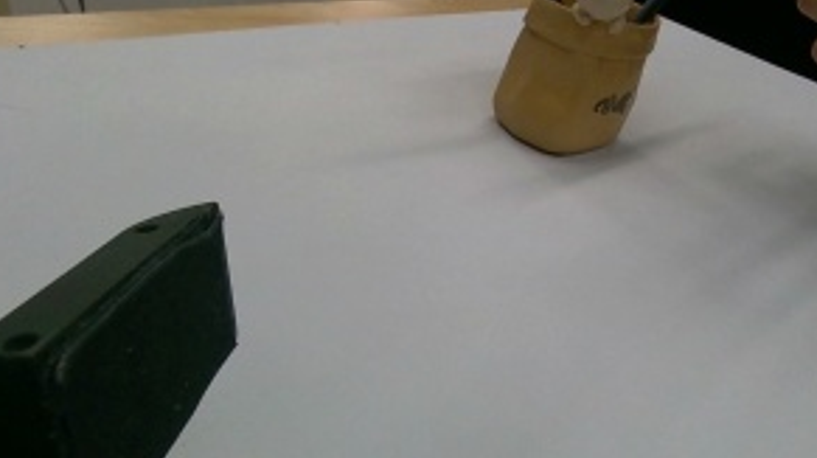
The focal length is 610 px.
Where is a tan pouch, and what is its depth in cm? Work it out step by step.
Pixel: (565, 91)
Endpoints: (544, 151), (590, 24)
Apparent size = √((590 - 544)² + (151 - 24)²) = 135 px
Real size ≈ 7.1 cm
Depth = focal length × real size / apparent size = 610 × 7.1 / 135 = 32.1 cm
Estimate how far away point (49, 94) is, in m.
0.29
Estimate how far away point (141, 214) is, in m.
0.23
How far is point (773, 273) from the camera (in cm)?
29.2
